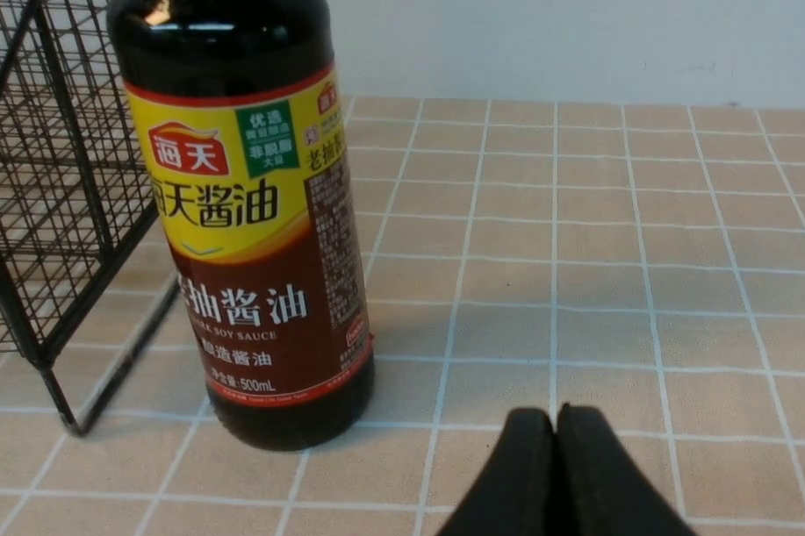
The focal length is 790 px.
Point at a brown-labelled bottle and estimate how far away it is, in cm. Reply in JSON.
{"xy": [218, 14], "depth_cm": 22.4}
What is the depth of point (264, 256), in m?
0.271
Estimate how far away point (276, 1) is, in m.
0.233
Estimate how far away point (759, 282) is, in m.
0.444
